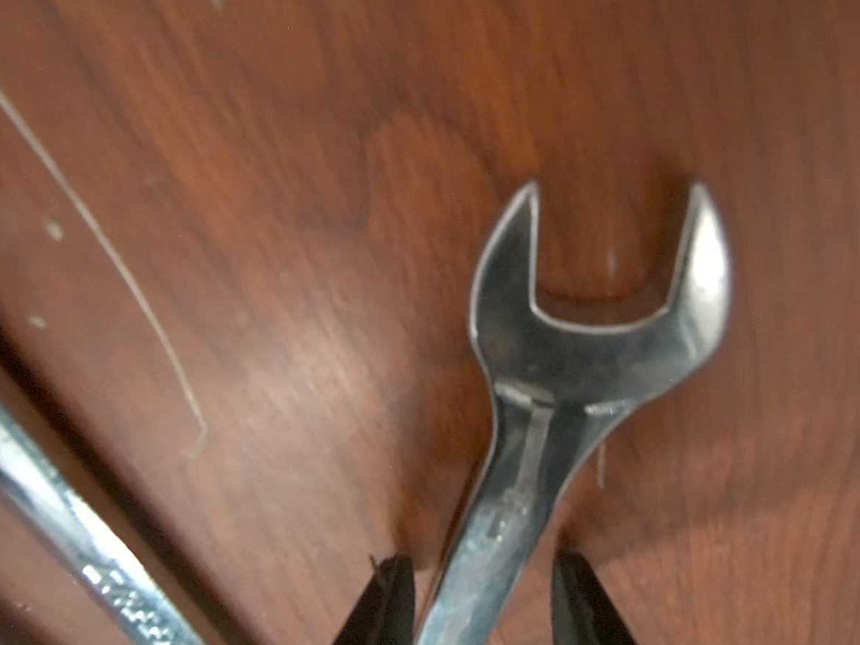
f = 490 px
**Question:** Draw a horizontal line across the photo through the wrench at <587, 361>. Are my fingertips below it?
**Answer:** Yes.

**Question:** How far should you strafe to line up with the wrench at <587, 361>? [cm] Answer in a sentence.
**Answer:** I need to move sideways to line up with the wrench at <587, 361>, and the move is 1.2 centimetres right.

